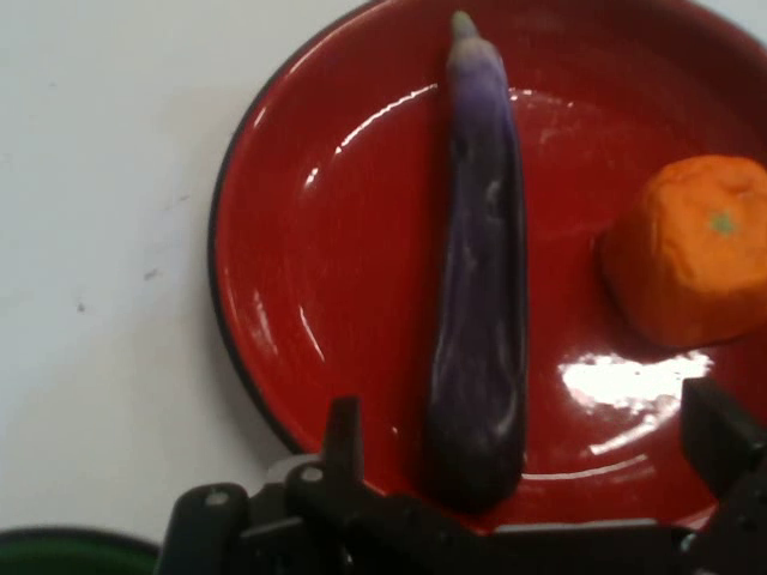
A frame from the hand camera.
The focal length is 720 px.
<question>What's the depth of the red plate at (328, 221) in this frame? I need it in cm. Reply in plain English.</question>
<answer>The estimated depth of the red plate at (328, 221) from the camera is 30.4 centimeters.</answer>
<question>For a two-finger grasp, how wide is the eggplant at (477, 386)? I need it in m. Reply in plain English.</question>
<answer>The real width of the eggplant at (477, 386) is roughly 0.030 meters.</answer>
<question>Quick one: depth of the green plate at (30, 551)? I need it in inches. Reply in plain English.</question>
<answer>In camera coordinates, the green plate at (30, 551) has a depth of 9.0 inches.</answer>
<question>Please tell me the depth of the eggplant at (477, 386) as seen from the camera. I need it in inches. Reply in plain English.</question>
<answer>In this image, the depth of the eggplant at (477, 386) is roughly 9.6 inches.</answer>
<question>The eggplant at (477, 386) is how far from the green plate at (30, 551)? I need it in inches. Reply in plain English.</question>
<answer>A string stretched from the green plate at (30, 551) to the eggplant at (477, 386) would measure 6.0 inches.</answer>
